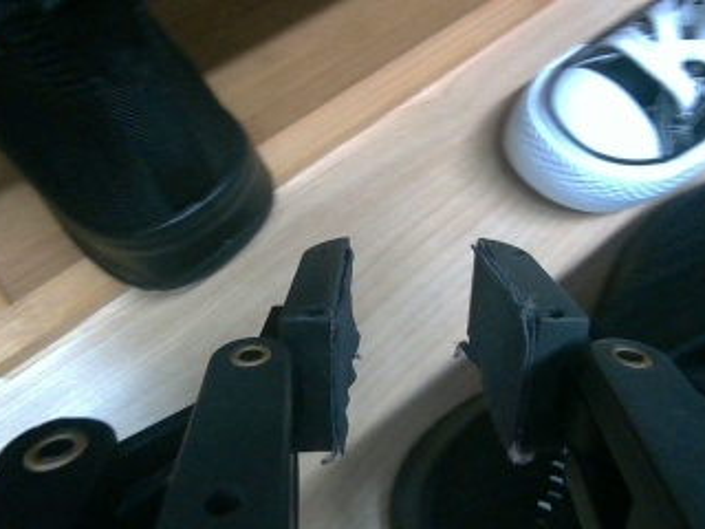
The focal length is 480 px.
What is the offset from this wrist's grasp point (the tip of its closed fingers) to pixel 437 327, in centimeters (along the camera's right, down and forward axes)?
(2.6, 2.1, 10.7)

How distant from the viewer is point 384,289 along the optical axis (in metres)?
0.226

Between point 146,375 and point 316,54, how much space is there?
19.4 centimetres

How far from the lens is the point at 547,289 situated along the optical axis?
0.083 metres

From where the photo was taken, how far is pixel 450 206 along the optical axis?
24.5 centimetres

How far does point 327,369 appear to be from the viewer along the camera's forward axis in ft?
0.259

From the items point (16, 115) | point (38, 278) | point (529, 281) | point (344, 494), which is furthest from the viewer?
point (38, 278)

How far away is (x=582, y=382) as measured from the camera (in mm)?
72

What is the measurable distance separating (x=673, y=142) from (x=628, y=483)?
8.59 inches

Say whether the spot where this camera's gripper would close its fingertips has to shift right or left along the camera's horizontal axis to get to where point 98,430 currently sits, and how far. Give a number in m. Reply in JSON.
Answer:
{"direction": "left", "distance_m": 0.046}

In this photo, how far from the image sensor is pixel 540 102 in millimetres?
222

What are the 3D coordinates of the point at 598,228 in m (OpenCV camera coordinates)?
(0.128, -0.019, 0.244)

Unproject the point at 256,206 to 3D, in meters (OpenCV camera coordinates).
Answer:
(-0.040, -0.024, 0.201)

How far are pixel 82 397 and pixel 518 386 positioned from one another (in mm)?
189

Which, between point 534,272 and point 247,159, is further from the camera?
point 247,159

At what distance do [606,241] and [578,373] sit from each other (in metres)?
0.195

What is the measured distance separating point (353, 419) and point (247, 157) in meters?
0.117

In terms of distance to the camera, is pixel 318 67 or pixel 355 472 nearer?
pixel 355 472

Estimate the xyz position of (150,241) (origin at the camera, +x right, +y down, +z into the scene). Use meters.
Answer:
(-0.073, -0.008, 0.176)

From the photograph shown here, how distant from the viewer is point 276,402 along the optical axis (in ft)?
0.210

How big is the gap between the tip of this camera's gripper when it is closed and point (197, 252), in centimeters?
10.6

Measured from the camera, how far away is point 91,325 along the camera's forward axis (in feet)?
0.700

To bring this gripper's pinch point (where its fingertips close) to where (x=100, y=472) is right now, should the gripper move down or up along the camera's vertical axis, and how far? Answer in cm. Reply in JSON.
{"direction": "down", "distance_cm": 1.7}

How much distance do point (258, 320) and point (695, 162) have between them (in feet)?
0.726

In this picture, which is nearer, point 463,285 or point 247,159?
point 247,159

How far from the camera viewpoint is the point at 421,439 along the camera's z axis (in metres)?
0.198

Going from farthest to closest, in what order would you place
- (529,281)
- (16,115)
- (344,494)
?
(344,494) → (16,115) → (529,281)
